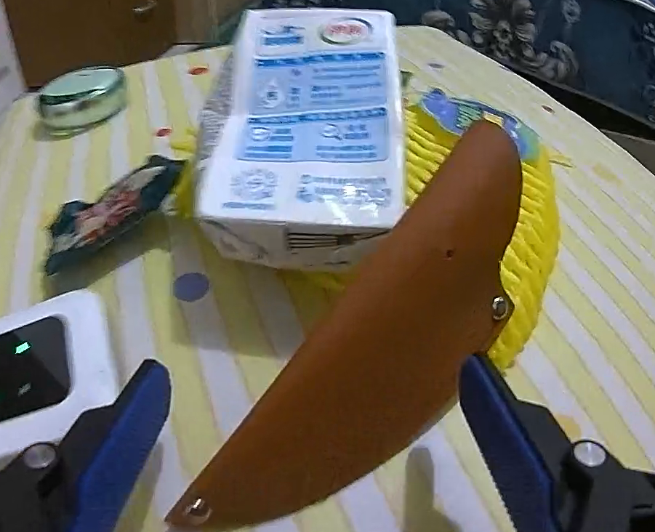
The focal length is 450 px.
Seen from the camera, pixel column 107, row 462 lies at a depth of 69 millimeters.
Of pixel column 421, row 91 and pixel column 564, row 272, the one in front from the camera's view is pixel column 564, row 272.
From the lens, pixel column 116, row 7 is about 1059 millimeters away.
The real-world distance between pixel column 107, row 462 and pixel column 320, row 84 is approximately 144 millimeters.
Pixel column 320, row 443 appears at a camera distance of 114 millimeters.
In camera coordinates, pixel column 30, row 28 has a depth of 1067 millimeters.
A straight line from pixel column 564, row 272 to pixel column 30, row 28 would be 1586 millimeters long.
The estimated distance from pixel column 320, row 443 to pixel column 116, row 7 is 1390 millimeters.
